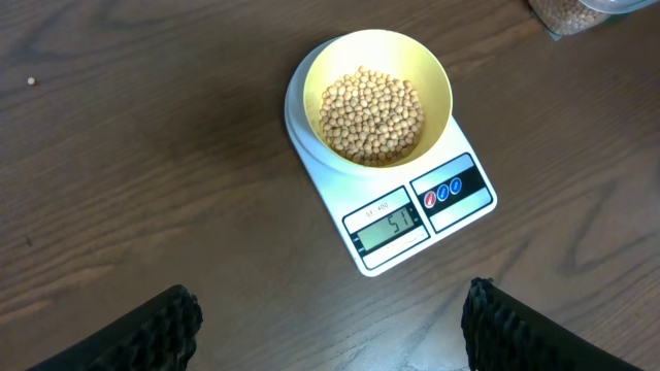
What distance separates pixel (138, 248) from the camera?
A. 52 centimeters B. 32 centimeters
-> B
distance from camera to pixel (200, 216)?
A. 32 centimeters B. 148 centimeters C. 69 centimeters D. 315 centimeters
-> A
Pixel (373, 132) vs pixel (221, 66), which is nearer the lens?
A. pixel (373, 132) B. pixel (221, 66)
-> A
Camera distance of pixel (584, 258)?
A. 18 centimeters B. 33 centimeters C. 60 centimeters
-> B
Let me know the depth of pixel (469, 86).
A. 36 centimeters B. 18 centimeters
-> A
